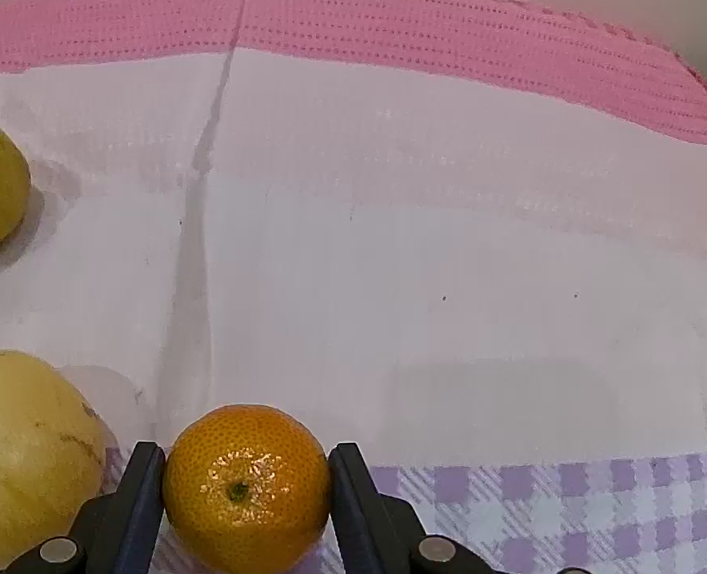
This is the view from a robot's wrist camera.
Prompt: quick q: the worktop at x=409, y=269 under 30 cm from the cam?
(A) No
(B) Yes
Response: B

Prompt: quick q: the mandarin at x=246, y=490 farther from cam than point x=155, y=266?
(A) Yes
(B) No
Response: B

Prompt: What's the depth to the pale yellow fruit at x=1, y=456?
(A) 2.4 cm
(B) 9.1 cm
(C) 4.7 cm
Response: B

